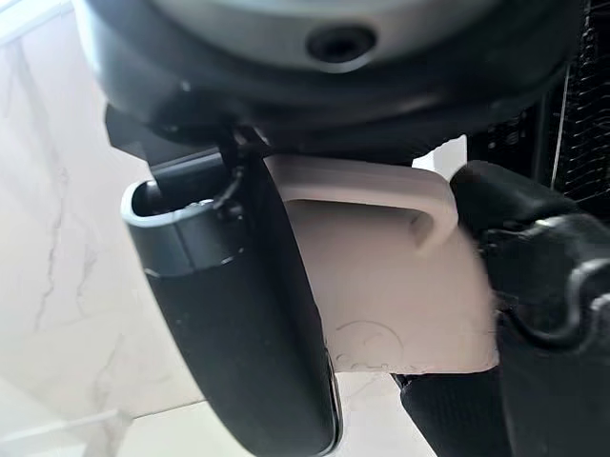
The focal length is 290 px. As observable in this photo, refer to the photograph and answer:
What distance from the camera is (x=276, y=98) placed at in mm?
51

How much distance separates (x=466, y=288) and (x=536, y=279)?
18 millimetres

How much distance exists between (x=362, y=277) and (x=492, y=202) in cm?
4.1

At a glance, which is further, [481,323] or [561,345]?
[481,323]

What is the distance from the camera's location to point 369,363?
0.092m

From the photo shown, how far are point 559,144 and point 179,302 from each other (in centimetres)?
51.2

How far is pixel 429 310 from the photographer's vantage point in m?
0.087

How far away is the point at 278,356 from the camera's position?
0.226ft

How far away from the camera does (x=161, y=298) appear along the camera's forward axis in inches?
2.42

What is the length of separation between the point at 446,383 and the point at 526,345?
0.042m

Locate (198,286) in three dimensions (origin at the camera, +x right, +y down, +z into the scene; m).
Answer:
(-0.022, 0.010, 0.060)

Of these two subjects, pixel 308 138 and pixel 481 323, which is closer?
pixel 308 138

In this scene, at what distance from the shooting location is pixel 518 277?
0.073m

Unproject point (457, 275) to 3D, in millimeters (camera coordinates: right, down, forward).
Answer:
(45, 10, 84)

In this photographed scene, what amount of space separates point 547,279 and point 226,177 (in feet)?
0.248

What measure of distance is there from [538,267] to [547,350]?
0.064 ft

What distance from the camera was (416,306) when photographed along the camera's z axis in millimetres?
86

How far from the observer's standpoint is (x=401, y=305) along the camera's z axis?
0.086 metres

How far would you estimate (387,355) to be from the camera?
0.299 ft

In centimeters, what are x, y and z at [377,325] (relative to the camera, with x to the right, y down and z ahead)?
(2.3, 2.6, 8.8)
